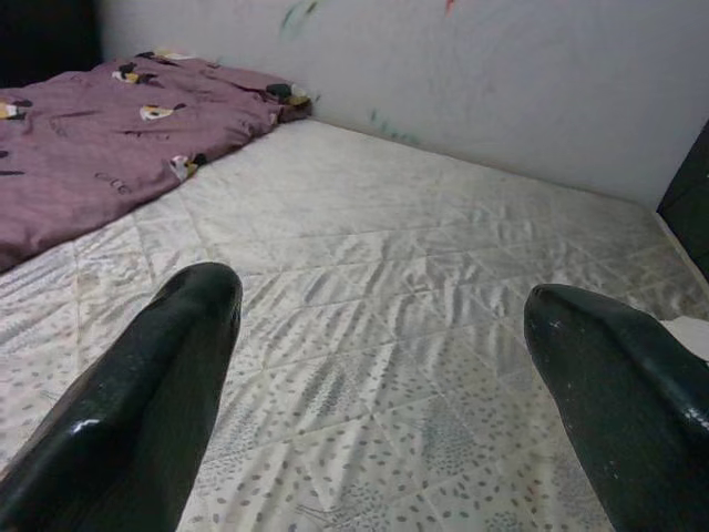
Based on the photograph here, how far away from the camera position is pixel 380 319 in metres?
0.657

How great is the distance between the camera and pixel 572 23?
3.555 ft

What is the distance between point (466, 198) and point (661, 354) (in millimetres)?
1043

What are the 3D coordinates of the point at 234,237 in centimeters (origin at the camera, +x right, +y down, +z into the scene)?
(-21.1, -4.9, 77.4)

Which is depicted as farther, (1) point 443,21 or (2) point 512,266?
(1) point 443,21

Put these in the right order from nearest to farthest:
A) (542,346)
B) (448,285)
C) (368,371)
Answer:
(542,346) → (368,371) → (448,285)

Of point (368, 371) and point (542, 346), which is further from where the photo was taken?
point (368, 371)

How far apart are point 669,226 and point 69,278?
125.6cm

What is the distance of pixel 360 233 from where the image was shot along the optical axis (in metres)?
0.856

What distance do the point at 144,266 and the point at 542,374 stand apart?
67.5cm

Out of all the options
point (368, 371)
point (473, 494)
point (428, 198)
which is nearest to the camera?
point (473, 494)

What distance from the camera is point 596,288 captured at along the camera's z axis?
0.831 meters

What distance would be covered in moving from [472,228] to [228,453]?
672 mm

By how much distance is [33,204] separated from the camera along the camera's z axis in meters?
0.719

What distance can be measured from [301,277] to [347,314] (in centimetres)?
10.5

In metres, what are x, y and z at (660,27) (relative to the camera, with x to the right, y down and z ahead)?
(0.691, -0.545, 1.030)

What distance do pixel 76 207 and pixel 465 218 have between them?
2.405 feet

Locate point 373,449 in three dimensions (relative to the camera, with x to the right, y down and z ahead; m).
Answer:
(0.017, 0.194, 0.479)

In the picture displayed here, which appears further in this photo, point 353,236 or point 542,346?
point 353,236

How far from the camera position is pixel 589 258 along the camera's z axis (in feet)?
3.014

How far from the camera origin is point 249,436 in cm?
46.7

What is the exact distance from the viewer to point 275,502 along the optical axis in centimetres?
41.7

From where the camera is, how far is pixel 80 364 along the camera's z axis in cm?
50.8
